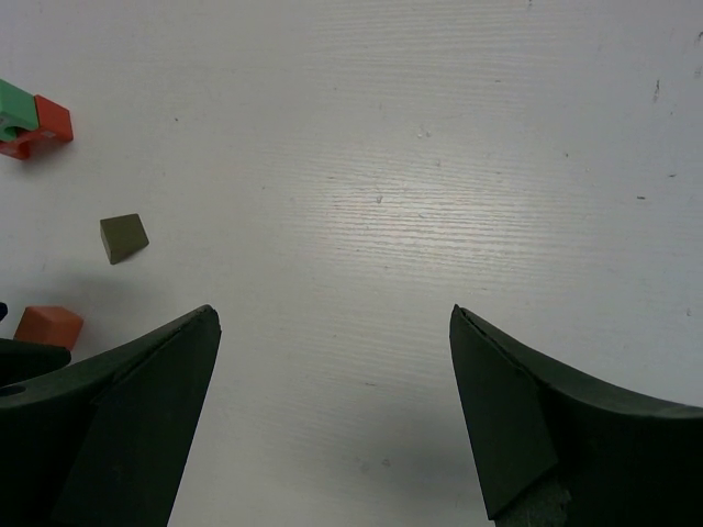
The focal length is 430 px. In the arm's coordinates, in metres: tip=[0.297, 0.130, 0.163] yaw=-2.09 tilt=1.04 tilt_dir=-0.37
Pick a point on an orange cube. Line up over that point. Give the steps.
Orange cube: at (45, 324)
Spot straight below the gripper: (397, 322)
Offset right in the image ≈ -0.270 m
Offset up in the image ≈ -0.003 m
Image right, in the arm's axes = (cos(yaw), sin(yaw)) = (cos(-2.09), sin(-2.09)) = (-0.496, -0.868)
Image up, in the arm's axes = (-sin(yaw), cos(yaw)) = (0.868, -0.496)
Move = offset right · image right + offset up · image up = -0.270 · (-0.496, -0.868) + (-0.003) · (0.868, -0.496) = (0.131, 0.236) m
Target = tip + move = (0.297, 0.130) + (0.131, 0.236) = (0.428, 0.366) m
Length of the move = √(0.131² + 0.236²) = 0.270 m
Lined up already (within 0.02 m)? 0.270 ≥ 0.02, so no
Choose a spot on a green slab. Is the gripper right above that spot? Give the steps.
Green slab: at (123, 233)
Spot straight below the gripper: (397, 322)
Offset right in the image ≈ -0.217 m
Offset up in the image ≈ 0.069 m
Image right, in the arm's axes = (cos(yaw), sin(yaw)) = (cos(-2.09), sin(-2.09)) = (-0.496, -0.868)
Image up, in the arm's axes = (-sin(yaw), cos(yaw)) = (0.868, -0.496)
Move = offset right · image right + offset up · image up = -0.217 · (-0.496, -0.868) + 0.069 · (0.868, -0.496) = (0.168, 0.154) m
Target = tip + move = (0.297, 0.130) + (0.168, 0.154) = (0.465, 0.284) m
Length of the move = √(0.168² + 0.154²) = 0.228 m
Lined up (within 0.02 m)? 0.228 ≥ 0.02, so no
